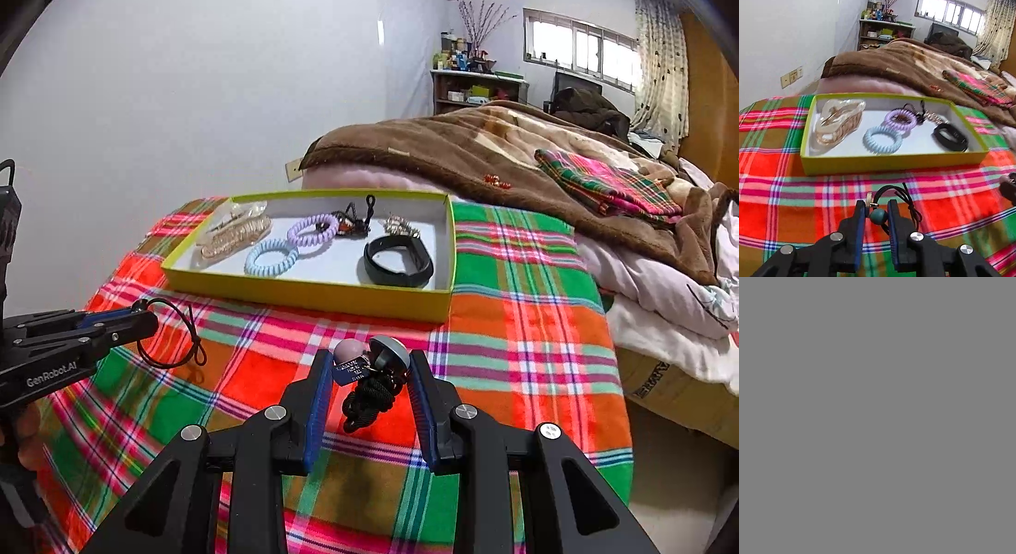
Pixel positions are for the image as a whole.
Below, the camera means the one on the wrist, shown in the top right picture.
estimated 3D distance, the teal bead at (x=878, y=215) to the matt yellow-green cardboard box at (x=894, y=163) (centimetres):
10
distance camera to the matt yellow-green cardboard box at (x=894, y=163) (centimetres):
20
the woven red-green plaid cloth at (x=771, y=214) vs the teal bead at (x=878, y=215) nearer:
teal bead
